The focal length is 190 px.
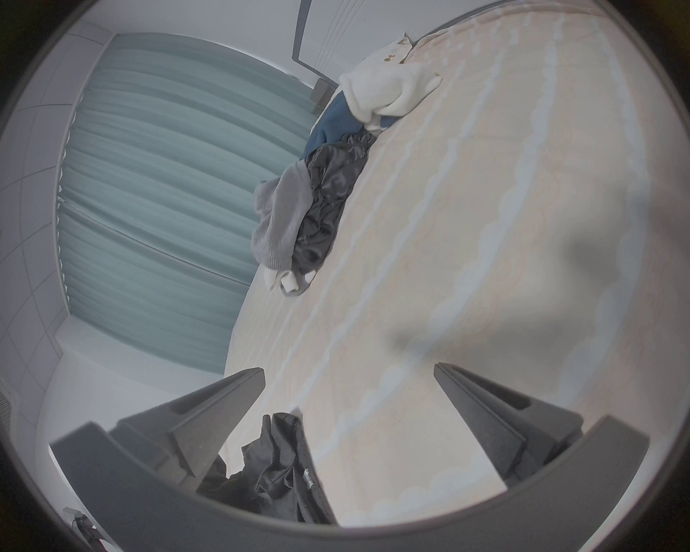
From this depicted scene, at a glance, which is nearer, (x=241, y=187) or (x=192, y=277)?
(x=241, y=187)

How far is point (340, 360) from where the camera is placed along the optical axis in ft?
0.567

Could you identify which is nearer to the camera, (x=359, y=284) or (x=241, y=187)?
(x=359, y=284)

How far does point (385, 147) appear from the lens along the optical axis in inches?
10.29

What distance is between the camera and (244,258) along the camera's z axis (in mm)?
1524

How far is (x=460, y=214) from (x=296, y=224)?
0.219 metres

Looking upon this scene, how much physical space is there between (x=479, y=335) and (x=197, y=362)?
295.6cm

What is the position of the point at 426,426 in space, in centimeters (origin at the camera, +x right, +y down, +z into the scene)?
(4.8, 8.8, 8.6)

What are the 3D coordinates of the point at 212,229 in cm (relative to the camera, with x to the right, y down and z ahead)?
(-108.8, -38.5, 130.6)

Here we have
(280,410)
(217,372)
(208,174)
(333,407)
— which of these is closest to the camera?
(333,407)

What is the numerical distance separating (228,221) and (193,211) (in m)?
0.307

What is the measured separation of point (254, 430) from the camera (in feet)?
0.986

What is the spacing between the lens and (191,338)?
1.740m

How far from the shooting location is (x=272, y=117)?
1.041 meters

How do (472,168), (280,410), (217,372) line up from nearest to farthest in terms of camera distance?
(472,168) → (280,410) → (217,372)

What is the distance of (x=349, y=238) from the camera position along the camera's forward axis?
250mm

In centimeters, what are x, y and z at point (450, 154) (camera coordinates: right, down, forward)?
(10.1, -11.6, 14.2)

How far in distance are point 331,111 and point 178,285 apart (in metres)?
1.988

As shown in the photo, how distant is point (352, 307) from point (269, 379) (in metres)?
0.261

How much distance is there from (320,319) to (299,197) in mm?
194

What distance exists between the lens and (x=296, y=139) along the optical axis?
1.191m

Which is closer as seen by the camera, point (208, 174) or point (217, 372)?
point (208, 174)

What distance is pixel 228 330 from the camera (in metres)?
1.853
